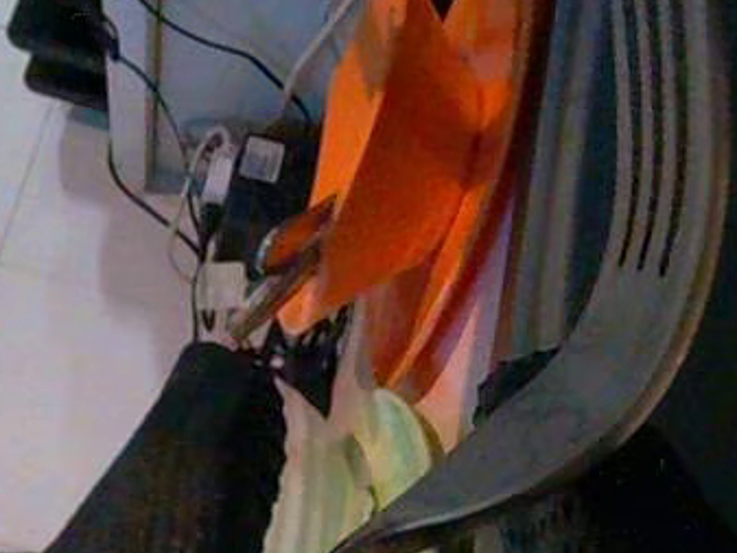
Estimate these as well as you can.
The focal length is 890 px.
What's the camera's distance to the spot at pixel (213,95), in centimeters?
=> 80.8 centimeters.
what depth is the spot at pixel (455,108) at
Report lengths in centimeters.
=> 39.9 centimeters.
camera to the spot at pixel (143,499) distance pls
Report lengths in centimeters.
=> 6.8 centimeters.
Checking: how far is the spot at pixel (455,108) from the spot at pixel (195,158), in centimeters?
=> 53.1 centimeters.
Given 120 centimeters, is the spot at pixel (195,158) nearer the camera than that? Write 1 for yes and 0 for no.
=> 1
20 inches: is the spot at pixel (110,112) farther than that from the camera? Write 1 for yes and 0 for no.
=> 1
